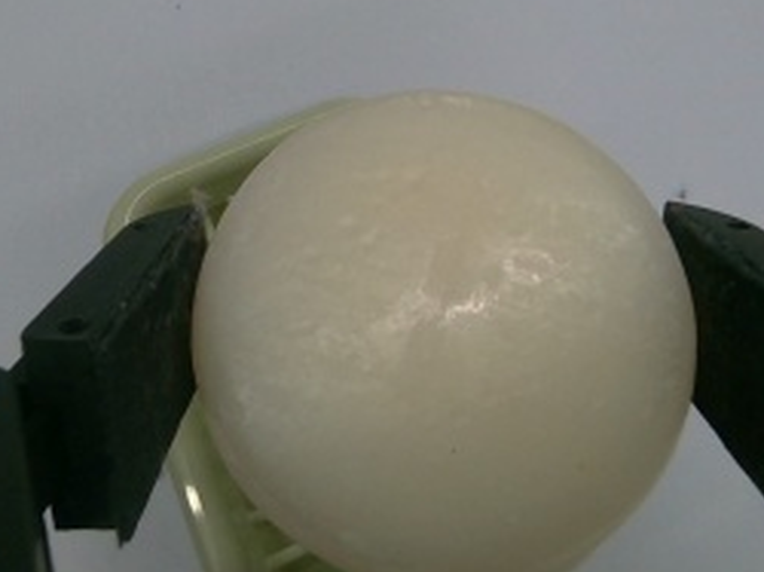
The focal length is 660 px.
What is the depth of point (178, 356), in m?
0.084
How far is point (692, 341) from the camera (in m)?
0.082
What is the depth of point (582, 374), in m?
0.073
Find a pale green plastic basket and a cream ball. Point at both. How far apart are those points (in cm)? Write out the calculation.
Pale green plastic basket: pixel (242, 546), depth ~ 14.2 cm
Cream ball: pixel (447, 334), depth ~ 7.2 cm
Difference in the image plane ~ 6.8 cm
Depth difference = 14.2 - 7.2 = 7.0 cm
Distance = sqrt(difference in the image plane**2 + depth difference**2) = sqrt(6.8**2 + 7.0**2) = 9.8 cm
